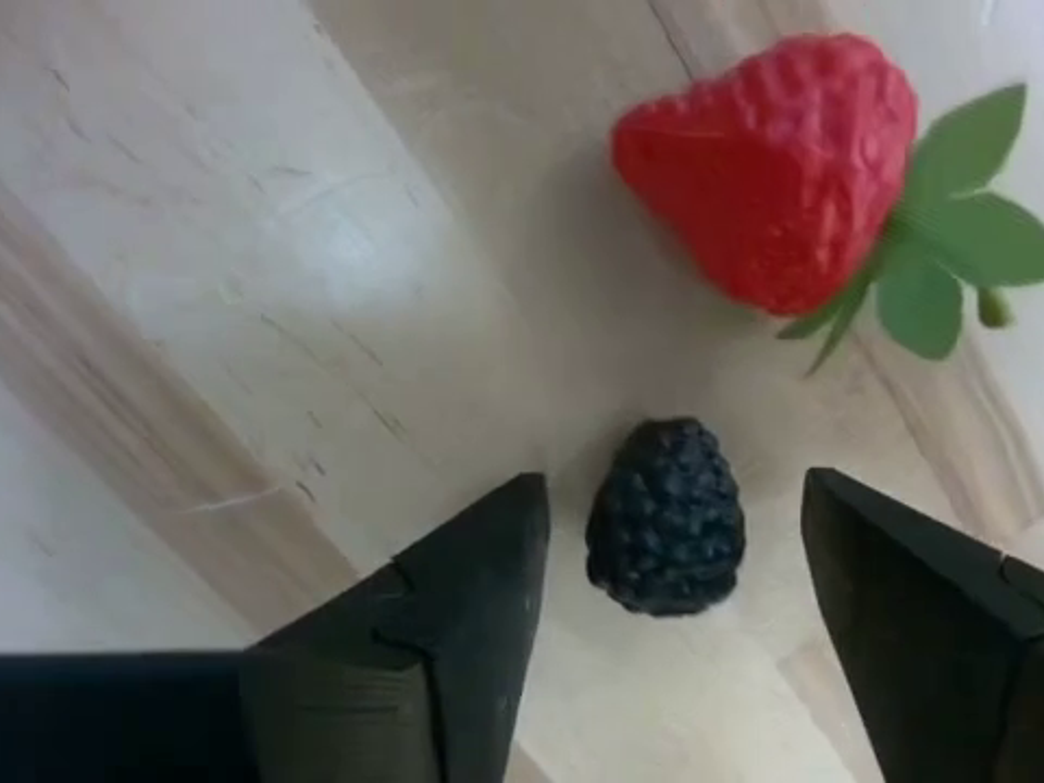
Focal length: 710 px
**I'm about to grab the blackberry located at [666, 518]. How wide is it (centimeters)? Return JSON.**
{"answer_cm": 2.3}

